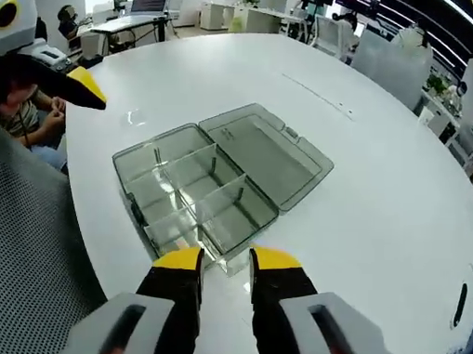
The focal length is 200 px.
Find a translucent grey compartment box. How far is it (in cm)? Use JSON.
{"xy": [205, 185], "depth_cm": 24.7}
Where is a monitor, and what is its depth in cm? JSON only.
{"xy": [143, 2], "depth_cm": 66.7}
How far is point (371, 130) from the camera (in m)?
0.39
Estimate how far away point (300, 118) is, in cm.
37.3
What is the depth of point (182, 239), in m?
0.20
